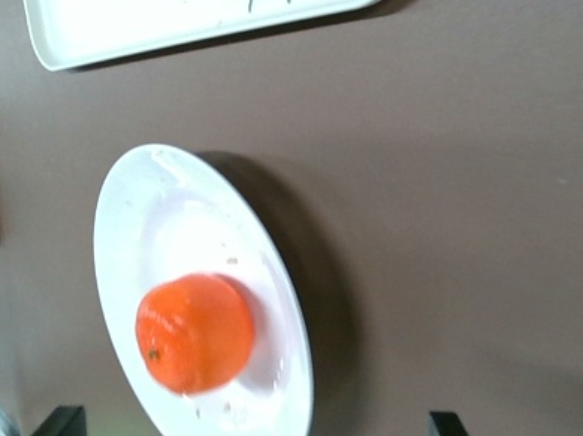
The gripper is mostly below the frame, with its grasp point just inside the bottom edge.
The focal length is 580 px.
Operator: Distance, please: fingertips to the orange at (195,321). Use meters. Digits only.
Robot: 0.175
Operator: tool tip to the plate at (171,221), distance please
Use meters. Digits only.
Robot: 0.251
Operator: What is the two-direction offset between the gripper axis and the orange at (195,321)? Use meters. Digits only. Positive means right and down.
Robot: (-0.048, 0.022)
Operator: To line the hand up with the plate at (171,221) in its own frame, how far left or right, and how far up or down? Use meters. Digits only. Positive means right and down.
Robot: (-0.075, -0.027)
